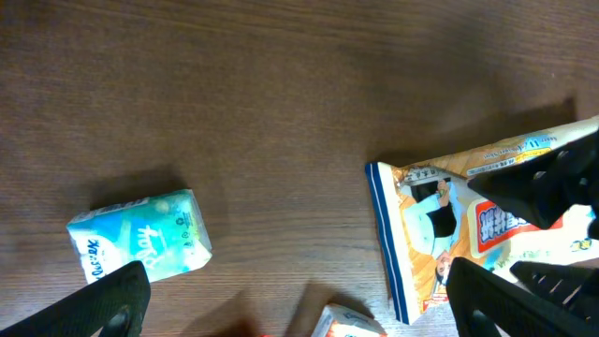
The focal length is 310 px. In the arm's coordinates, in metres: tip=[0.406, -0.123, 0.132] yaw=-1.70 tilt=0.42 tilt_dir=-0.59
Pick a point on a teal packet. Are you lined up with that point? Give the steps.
Teal packet: pixel (148, 229)
Where the gripper would land: (263, 198)
Offset right in the image ≈ -0.075 m
Offset up in the image ≈ -0.013 m
Image right, in the arm's axes = (cos(yaw), sin(yaw)) = (cos(-1.70), sin(-1.70)) = (-0.129, -0.992)
Image up, in the arm's axes = (-sin(yaw), cos(yaw)) = (0.992, -0.129)
Move = offset right × image right + offset up × image up = -0.075 × (-0.129, -0.992) + (-0.013) × (0.992, -0.129) = (-0.003, 0.076) m
New position = tip + move = (0.406, -0.123) + (-0.003, 0.076) = (0.403, -0.047) m
Distance to move = √((-0.003)² + 0.076²) = 0.076 m
Lined up (within 0.02 m)? 0.076 ≥ 0.02, so no
